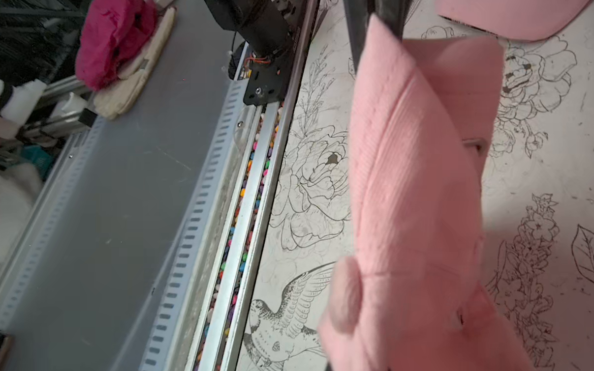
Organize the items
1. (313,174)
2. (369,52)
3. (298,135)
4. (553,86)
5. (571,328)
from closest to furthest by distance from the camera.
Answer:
(369,52) < (571,328) < (553,86) < (313,174) < (298,135)

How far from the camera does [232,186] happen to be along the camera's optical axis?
45.0 centimetres

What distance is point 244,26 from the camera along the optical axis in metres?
0.460

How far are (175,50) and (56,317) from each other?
46.7 cm

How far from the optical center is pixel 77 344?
49.9 cm

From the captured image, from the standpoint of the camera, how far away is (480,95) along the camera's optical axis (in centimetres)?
12.2

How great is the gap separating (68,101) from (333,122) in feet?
2.288

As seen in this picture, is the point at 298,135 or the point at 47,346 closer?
the point at 298,135

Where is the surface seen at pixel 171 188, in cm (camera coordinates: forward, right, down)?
(52.3, -17.5, 0.4)

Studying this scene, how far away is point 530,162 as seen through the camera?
249mm

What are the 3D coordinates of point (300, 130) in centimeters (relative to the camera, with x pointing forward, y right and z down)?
(42.4, 0.8, -6.5)

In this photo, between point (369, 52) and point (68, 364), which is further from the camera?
point (68, 364)

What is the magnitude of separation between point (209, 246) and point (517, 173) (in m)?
0.351

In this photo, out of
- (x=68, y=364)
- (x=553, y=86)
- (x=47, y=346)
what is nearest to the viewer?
(x=553, y=86)

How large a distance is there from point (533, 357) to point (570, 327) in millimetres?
32

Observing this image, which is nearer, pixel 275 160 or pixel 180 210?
pixel 275 160

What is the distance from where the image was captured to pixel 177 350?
1.300 feet

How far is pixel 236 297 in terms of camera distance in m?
0.380

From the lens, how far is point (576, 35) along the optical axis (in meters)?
0.266

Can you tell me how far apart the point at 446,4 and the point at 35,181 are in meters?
0.934

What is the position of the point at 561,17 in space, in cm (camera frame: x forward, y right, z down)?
(27.5, 25.4, -15.1)

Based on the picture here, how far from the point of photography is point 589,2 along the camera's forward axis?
0.269 m

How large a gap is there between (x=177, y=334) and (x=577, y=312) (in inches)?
15.19
